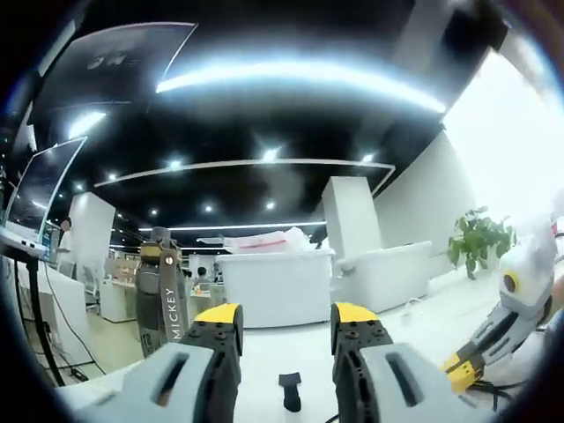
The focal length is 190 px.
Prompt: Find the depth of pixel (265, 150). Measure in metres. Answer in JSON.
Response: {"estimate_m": 2.88}

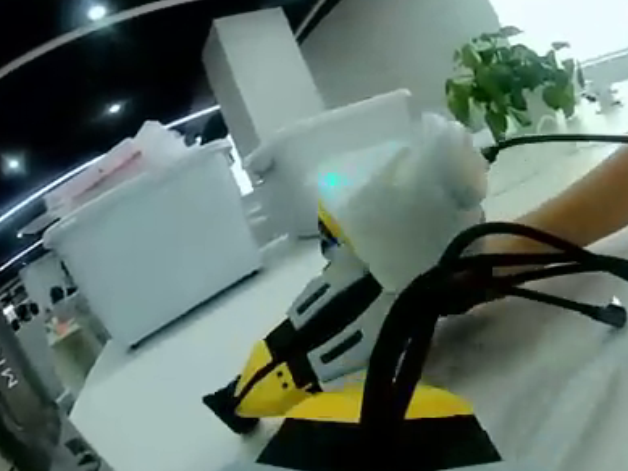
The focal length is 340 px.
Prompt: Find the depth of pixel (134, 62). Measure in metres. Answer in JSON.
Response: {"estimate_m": 3.00}

